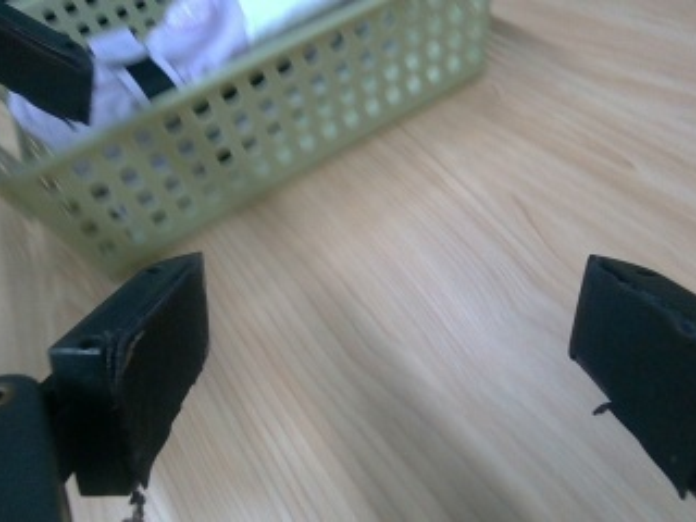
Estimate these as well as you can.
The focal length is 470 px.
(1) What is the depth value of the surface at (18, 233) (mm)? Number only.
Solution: 288
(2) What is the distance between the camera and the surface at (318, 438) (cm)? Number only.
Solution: 18.7
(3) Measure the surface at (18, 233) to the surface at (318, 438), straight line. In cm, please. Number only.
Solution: 23.4
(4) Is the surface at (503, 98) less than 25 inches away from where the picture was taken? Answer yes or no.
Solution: Yes.
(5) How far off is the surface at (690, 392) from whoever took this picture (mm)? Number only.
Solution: 68
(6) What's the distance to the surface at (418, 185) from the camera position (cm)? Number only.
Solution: 26.0
